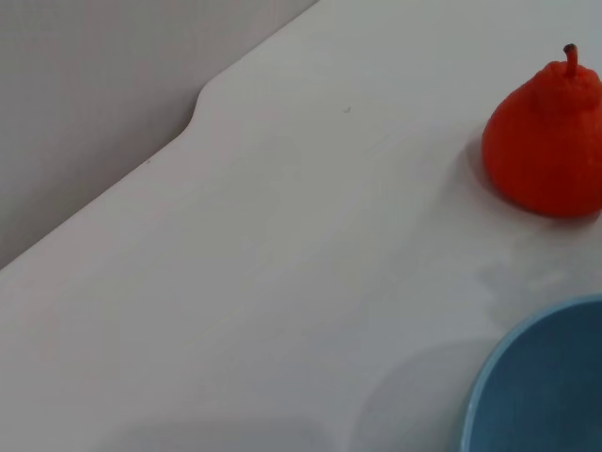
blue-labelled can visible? No
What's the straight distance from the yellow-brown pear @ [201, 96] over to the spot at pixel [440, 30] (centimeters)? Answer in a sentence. I can't find the yellow-brown pear in this picture.
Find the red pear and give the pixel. [546, 141]
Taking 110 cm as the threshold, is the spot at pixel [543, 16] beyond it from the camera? No
